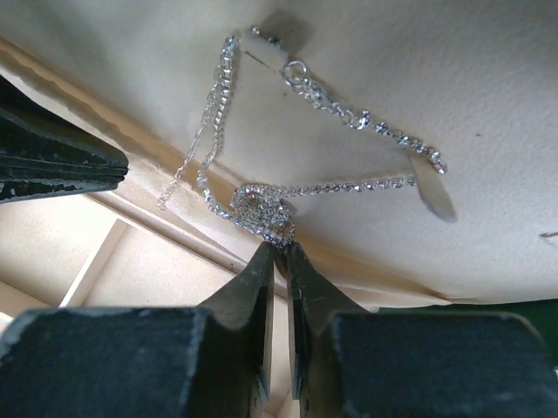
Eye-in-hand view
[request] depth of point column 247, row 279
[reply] It's about 10 cm away.
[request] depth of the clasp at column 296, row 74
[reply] It's about 7 cm away.
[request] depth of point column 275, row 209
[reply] It's about 13 cm away.
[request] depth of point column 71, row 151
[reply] It's about 8 cm away.
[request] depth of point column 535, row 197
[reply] It's about 8 cm away.
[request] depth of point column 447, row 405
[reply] It's about 3 cm away.
